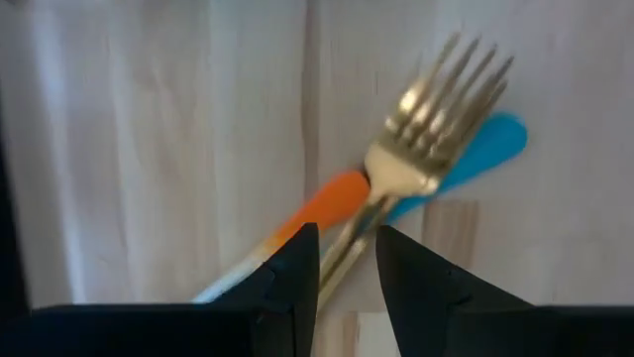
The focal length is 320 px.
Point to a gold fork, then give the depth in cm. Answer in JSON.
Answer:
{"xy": [426, 149], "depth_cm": 12.3}

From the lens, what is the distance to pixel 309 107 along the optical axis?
0.419ft

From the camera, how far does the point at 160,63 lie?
0.423 feet

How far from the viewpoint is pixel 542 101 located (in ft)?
0.40

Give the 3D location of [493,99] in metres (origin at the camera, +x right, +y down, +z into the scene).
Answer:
(0.067, -0.031, 0.122)

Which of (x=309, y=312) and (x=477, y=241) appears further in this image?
(x=477, y=241)

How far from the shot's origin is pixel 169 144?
0.442ft

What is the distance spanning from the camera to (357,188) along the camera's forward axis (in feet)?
0.42

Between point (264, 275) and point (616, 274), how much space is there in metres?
0.15

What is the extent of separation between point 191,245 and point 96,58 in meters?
0.09

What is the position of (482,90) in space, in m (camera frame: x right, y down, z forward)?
(0.062, -0.035, 0.122)

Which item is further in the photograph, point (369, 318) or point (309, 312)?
point (369, 318)

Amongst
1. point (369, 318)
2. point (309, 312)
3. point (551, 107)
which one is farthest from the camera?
point (369, 318)

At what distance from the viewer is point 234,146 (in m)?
0.13

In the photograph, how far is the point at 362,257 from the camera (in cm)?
13.8

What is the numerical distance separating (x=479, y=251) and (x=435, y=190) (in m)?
0.03

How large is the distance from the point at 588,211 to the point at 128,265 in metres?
0.20

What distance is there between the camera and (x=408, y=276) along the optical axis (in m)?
0.08
